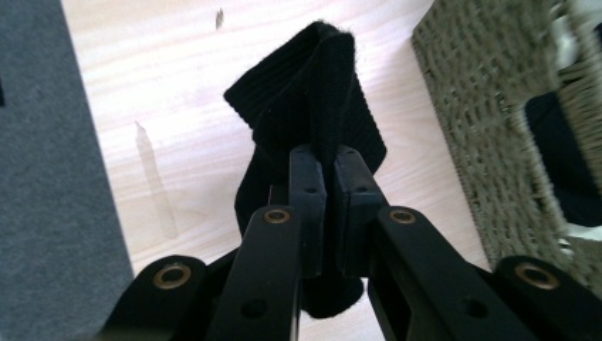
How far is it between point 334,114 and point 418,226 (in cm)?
4.6

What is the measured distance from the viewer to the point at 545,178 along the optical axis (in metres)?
0.17

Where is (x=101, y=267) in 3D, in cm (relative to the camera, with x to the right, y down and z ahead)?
(-54.1, 26.3, 82.9)

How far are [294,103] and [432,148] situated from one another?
16.7cm

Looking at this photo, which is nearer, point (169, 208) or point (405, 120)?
point (169, 208)

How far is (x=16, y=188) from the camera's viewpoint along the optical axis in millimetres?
834

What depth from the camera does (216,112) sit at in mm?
236

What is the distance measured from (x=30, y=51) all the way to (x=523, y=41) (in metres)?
1.17

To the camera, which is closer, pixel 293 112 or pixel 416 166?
pixel 293 112

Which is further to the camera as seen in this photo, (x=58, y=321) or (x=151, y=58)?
(x=58, y=321)

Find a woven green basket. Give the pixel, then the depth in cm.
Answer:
[482, 100], 19.8 cm

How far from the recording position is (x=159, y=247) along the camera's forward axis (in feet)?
0.73

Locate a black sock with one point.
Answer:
[313, 112]

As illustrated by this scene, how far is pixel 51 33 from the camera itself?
0.88 metres

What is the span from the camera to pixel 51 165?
2.770ft

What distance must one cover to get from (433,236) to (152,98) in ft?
0.75

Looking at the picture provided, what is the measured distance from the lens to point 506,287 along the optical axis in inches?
2.36

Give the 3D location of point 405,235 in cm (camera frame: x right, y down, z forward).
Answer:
(2.4, 1.5, 7.1)

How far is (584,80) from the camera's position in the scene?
13.6cm
